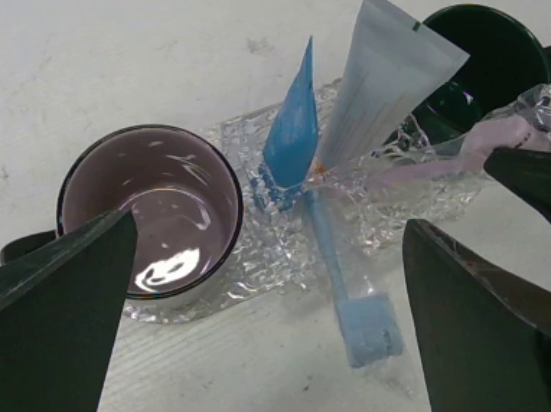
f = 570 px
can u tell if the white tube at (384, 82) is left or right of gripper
Looks like right.

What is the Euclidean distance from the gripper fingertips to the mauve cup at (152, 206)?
Approximately 21.9 cm.

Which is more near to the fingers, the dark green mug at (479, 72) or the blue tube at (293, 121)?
The nearer one: the blue tube.

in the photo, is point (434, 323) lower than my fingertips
Yes.

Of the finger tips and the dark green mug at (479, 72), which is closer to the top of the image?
The dark green mug at (479, 72) is nearer the top of the image than the finger tips.

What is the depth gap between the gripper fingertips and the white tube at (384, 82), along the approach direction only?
About 11.3 cm along the axis.

